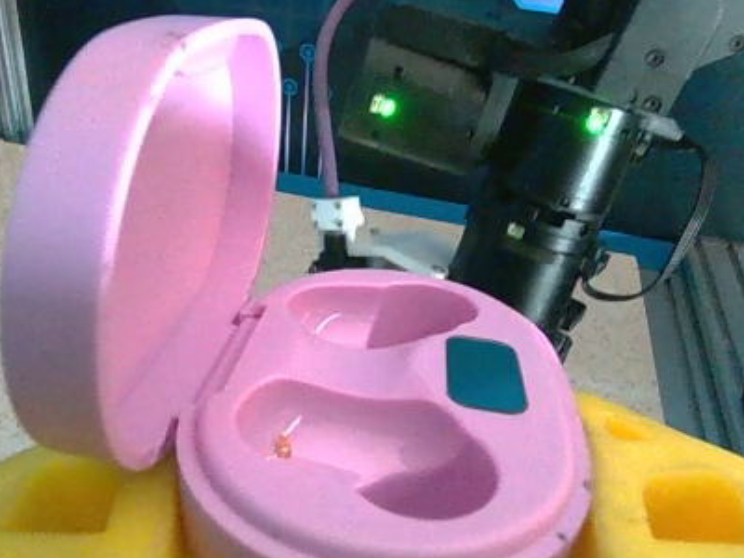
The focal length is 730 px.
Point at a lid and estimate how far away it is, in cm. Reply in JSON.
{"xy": [140, 212], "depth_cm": 7.3}
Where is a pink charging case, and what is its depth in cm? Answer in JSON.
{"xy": [371, 426], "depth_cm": 7.2}
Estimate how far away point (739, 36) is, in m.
0.263
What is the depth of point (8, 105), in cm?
79.0
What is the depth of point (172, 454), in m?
0.070
